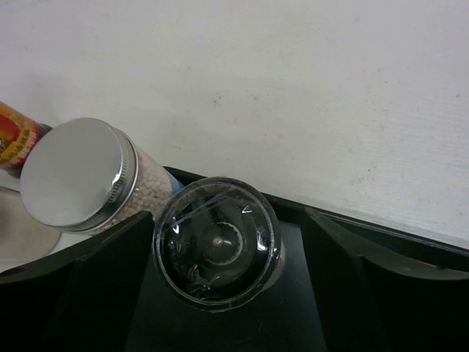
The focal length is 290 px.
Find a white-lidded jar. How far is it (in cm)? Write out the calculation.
Location: (89, 179)
Edges: (55, 227), (131, 141)
Apparent size = sqrt((131 - 55)^2 + (227 - 141)^2) = 115 px
Physical size ≈ 5.4 cm
Distance = focal length * physical size / apparent size = 290 * 5.4 / 115 = 13.6 cm
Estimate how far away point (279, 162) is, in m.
0.281
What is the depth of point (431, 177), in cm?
25.3
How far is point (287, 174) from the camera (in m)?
0.276
